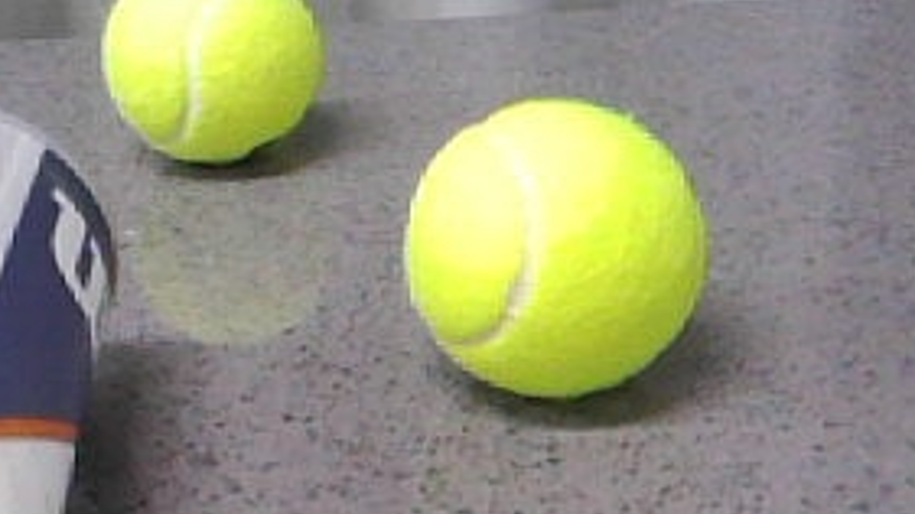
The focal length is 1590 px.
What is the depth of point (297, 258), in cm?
43.8
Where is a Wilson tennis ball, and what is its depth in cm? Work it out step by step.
Position in the image: (210, 37)
Edges: (119, 106), (304, 3)
Apparent size = sqrt((304 - 119)**2 + (106 - 3)**2) = 212 px
Actual size ~ 6.4 cm
Distance from the camera = focal length * actual size / apparent size = 1590 * 6.4 / 212 = 48.0 cm
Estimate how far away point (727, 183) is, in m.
0.467
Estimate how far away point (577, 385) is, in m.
0.344
